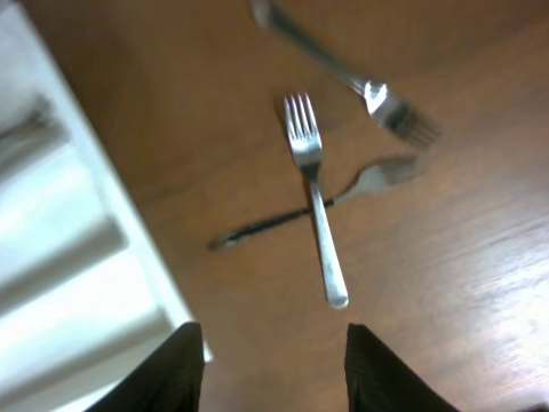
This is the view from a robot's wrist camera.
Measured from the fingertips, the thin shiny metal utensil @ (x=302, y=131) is 25 cm away.
